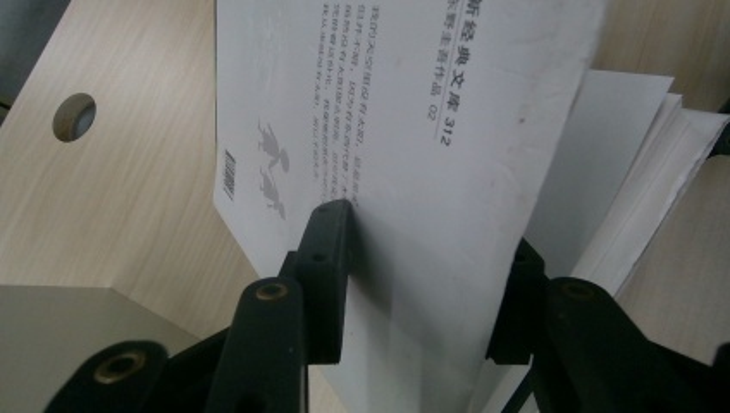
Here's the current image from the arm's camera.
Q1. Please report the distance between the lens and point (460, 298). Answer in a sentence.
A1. It's about 8.0 cm away.

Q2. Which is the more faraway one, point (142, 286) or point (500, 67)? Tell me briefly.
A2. point (142, 286)

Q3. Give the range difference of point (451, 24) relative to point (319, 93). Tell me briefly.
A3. Something like -4.5 cm.

